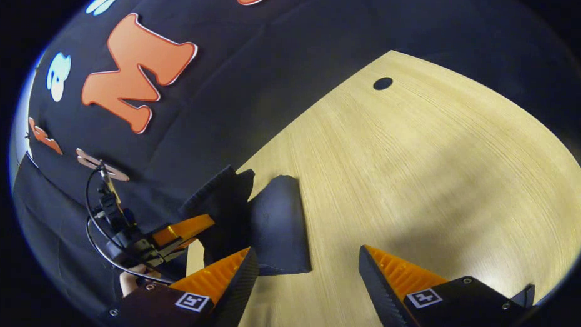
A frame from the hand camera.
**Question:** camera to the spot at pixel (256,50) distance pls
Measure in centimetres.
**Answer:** 45.4 cm

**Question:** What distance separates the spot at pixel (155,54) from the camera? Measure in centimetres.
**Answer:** 36.7 cm

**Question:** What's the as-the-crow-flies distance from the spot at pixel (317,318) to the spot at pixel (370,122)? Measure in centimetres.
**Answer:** 43.8 cm

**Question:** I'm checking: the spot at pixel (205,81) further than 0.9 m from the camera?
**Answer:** no

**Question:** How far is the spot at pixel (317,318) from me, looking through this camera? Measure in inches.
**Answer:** 8.9 in

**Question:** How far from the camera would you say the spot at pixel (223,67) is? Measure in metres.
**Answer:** 0.472 m

